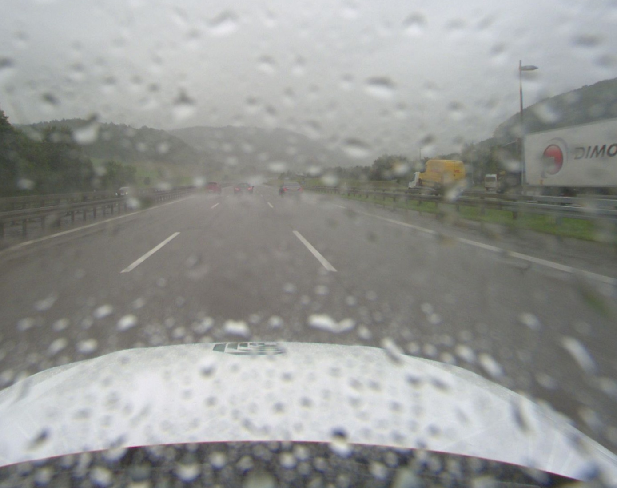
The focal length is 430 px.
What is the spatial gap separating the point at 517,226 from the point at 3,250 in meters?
14.3

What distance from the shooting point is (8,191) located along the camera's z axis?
4791 cm

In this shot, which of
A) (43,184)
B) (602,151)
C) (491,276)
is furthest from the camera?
(43,184)

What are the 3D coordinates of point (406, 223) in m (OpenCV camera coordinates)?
(3.20, -0.81, 15.57)

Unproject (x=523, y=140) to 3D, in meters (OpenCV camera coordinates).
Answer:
(11.94, -6.05, 26.25)

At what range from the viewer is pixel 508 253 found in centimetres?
929

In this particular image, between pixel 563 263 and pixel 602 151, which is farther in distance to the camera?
pixel 602 151

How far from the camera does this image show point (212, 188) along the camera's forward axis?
46.0 meters

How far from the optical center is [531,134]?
2568 cm

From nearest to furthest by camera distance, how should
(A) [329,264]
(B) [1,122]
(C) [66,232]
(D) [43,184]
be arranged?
(A) [329,264] → (C) [66,232] → (B) [1,122] → (D) [43,184]

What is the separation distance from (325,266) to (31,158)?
6402 cm

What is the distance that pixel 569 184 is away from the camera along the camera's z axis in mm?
23234

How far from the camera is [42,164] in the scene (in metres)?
56.6

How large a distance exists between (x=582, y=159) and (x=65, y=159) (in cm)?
6981

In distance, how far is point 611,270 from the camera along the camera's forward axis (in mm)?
7813

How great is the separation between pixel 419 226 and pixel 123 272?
31.9 ft

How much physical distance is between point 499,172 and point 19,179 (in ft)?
178

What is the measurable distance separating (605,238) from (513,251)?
296 centimetres

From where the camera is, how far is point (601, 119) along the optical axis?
21.0 metres

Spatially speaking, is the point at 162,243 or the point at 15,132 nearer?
the point at 162,243

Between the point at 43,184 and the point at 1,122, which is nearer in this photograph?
the point at 1,122

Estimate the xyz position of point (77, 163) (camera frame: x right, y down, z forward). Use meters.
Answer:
(-38.99, -13.10, 66.08)

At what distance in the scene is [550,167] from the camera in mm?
24436
